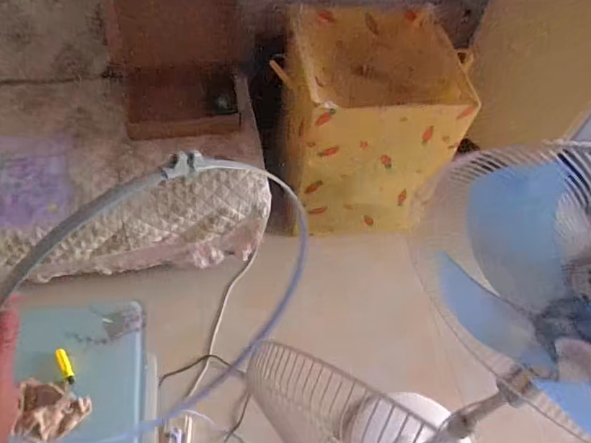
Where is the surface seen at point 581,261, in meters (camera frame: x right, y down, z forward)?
(0.294, 0.041, 0.499)

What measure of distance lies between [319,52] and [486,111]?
685 millimetres

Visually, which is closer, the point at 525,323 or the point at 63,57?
the point at 525,323

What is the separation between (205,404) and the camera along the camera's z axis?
141.1 centimetres

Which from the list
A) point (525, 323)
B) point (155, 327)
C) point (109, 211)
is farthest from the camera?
point (155, 327)

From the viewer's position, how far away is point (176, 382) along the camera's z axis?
1.441m

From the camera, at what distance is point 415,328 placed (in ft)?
5.488

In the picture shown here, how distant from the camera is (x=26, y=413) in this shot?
3.178 ft

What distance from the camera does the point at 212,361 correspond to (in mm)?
1525

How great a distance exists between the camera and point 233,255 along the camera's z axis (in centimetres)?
166.7

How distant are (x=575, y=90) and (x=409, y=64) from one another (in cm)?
56.3

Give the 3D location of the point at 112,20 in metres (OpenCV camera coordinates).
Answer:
(-0.593, -0.647, 1.572)

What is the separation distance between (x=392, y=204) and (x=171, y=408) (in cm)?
98.2

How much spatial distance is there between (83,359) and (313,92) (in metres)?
0.907

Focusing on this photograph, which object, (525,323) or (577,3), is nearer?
(525,323)

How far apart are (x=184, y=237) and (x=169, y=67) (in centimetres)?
57.2

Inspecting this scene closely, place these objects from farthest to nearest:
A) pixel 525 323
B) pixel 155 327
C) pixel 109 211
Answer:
1. pixel 155 327
2. pixel 109 211
3. pixel 525 323

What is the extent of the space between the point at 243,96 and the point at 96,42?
1.661 ft

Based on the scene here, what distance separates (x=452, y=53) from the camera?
1476 mm

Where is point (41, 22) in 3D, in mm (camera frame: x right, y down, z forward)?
(-816, -637, 1558)

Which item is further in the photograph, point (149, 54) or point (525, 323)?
point (149, 54)

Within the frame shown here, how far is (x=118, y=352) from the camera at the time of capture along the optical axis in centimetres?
107.7

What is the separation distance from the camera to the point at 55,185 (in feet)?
4.796
